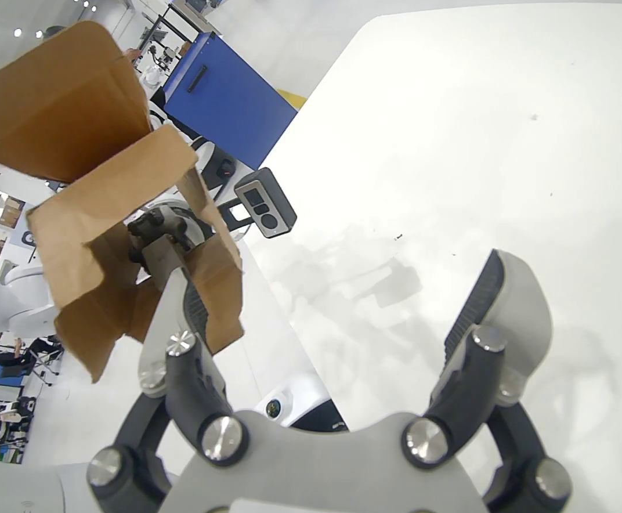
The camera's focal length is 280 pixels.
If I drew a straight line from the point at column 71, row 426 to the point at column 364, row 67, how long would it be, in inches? Straight line: 180.3in.
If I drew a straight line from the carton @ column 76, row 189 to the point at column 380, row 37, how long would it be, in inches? Straight line: 26.9in.
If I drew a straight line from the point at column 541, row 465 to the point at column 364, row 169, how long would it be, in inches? Straight line: 17.4in.
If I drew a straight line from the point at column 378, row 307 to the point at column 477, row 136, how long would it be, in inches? Straight line: 9.9in.
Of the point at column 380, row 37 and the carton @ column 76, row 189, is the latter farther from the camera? no
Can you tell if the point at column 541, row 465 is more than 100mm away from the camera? no
